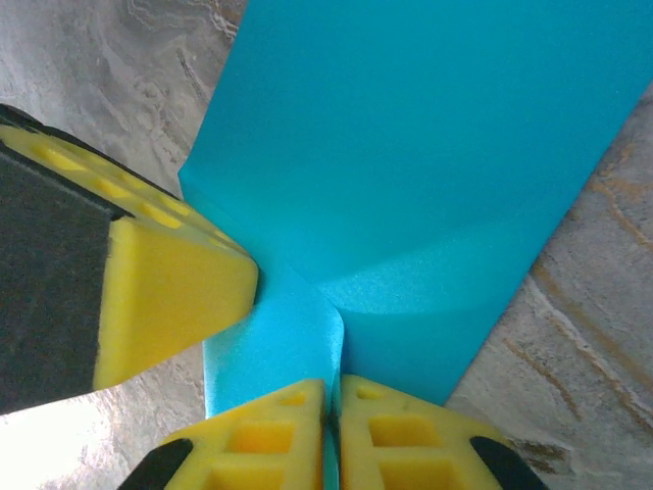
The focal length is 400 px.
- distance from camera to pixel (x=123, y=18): 14.2 centimetres
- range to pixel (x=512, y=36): 7.7 centimetres
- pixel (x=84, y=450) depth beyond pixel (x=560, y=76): 7.7 centimetres
